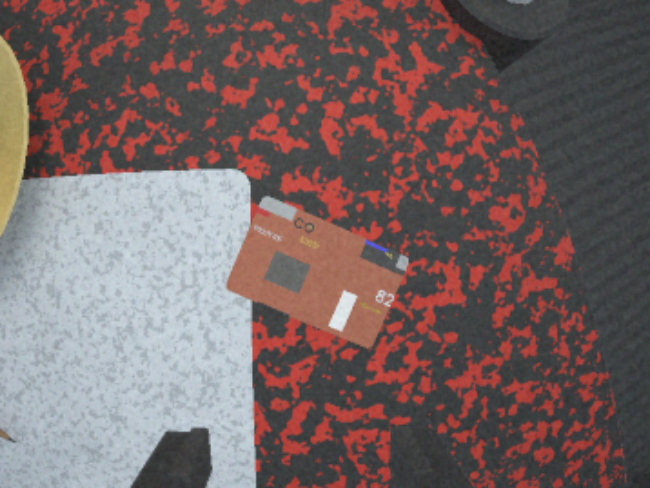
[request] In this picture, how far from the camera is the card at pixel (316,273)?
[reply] 241 mm
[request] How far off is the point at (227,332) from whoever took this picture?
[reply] 237 mm
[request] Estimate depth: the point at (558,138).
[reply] 1177 mm
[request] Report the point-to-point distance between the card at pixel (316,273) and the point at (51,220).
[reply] 154 mm
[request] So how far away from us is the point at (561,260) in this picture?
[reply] 257 mm
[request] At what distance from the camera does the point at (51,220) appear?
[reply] 226 mm
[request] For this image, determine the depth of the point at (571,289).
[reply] 257 mm
